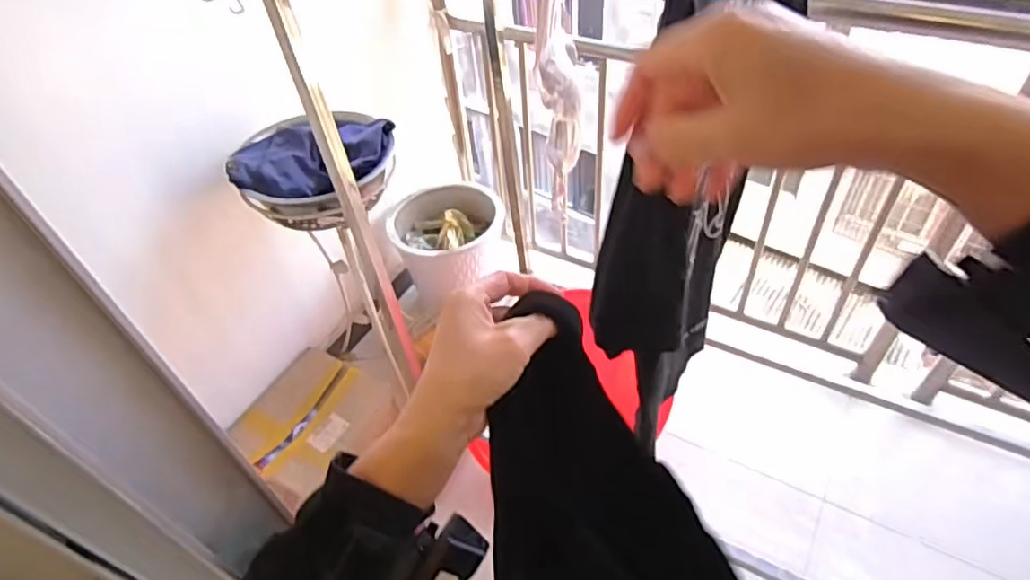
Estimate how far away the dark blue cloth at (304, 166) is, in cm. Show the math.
Edge pixels: (225, 163), (391, 150)
Physical span ≈ 34.2 cm
Span in pixels = √((391 − 225)² + (163 − 150)²) = 167 px
Focal length ≈ 600 px
Distance from the camera = focal length × physical span / span in pixels = 600 × 34.2 / 167 = 122.9 cm
